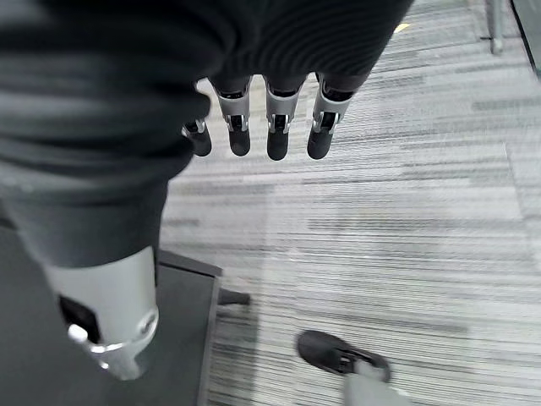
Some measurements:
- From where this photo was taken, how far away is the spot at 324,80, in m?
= 0.11
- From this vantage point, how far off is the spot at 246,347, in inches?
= 25
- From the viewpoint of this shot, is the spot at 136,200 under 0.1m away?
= Yep
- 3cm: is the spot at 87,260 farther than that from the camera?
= Yep
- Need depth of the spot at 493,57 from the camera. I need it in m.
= 0.67
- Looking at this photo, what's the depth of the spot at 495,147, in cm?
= 60
